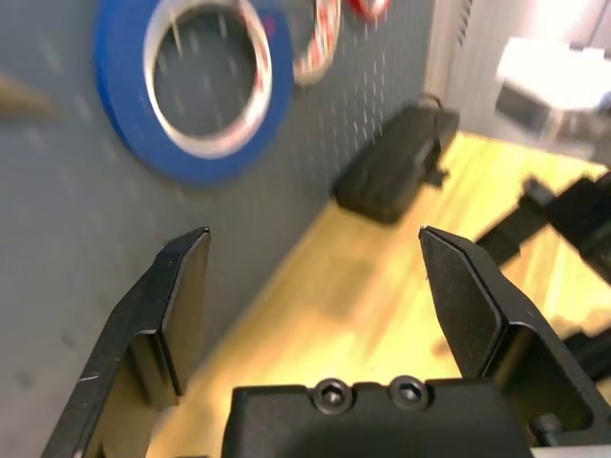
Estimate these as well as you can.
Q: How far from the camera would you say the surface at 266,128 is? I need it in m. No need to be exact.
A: roughly 0.29 meters
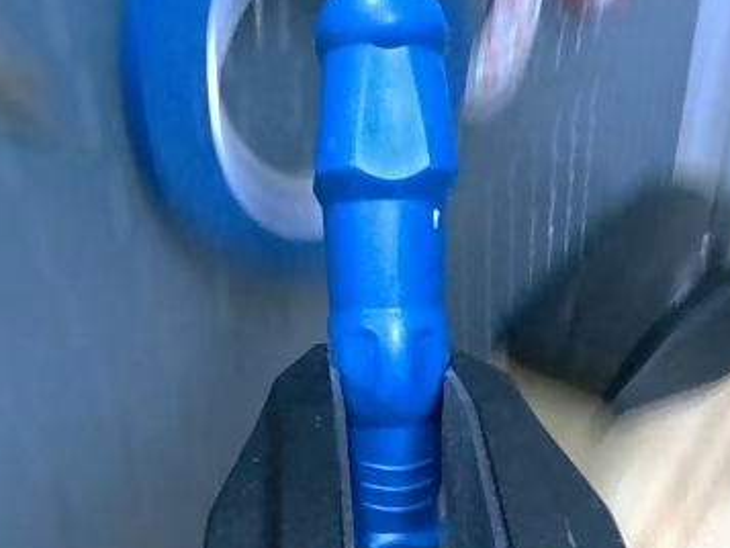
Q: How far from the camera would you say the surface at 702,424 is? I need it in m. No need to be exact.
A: roughly 0.43 meters
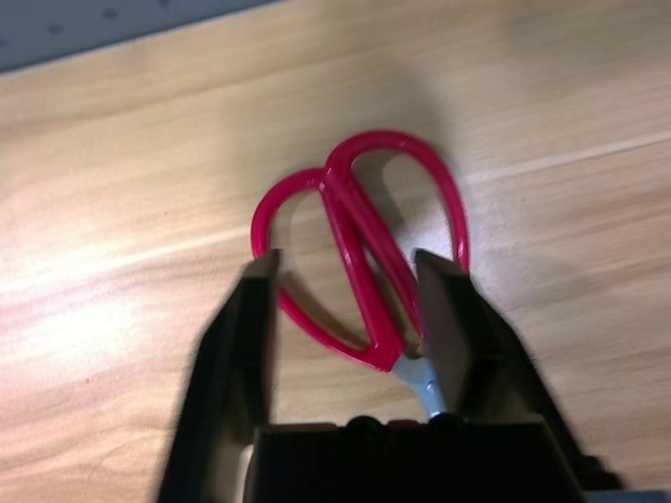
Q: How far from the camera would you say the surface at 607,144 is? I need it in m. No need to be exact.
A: roughly 0.16 meters
